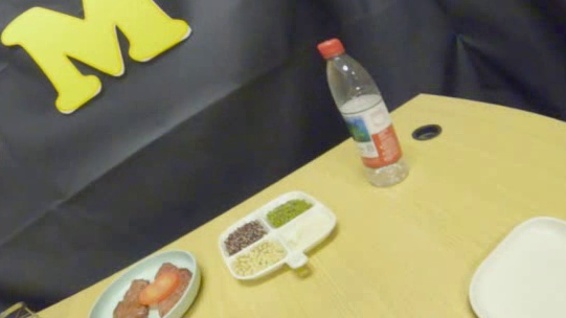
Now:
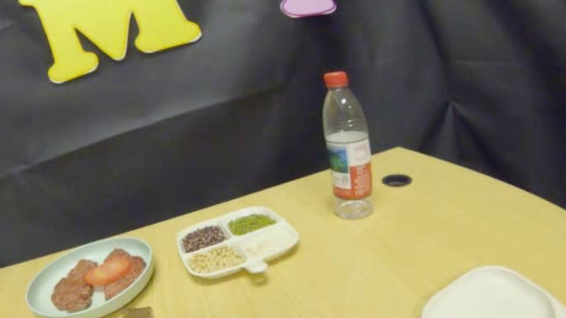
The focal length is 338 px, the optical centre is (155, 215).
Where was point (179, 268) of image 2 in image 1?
[224, 273]
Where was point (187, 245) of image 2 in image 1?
[230, 247]
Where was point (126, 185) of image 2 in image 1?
[164, 195]
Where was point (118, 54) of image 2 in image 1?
[117, 70]
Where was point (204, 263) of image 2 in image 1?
[247, 264]
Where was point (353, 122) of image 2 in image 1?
[361, 88]
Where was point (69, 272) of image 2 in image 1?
[124, 295]
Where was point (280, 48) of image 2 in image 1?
[273, 22]
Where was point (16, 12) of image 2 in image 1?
[4, 53]
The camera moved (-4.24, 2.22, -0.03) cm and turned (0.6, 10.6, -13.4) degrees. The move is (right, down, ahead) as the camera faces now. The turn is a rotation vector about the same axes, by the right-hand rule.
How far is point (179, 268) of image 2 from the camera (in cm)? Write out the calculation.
Match in image 1: (224, 273)
Lens distortion: too large to triangulate
Estimated depth ≈ 47.4 cm
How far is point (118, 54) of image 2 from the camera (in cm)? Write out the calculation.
Match in image 1: (117, 70)
Lens distortion: too large to triangulate
Estimated depth ≈ 66.3 cm
